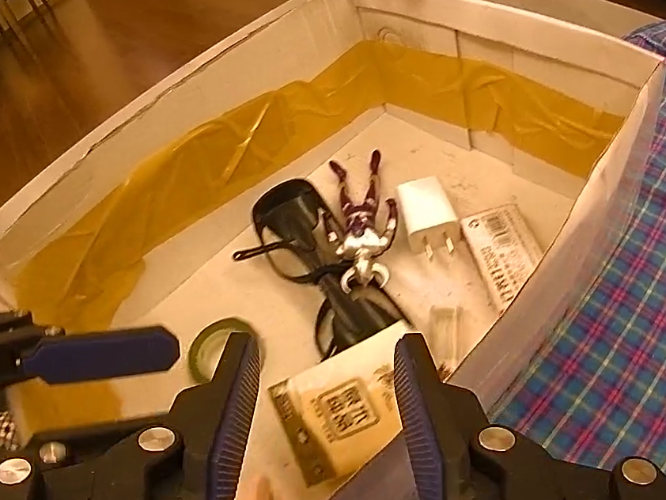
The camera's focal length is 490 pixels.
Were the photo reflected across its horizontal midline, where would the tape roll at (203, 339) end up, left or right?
Left.

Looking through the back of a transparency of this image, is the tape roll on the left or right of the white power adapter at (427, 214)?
Right.

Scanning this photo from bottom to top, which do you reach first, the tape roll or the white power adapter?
The tape roll.

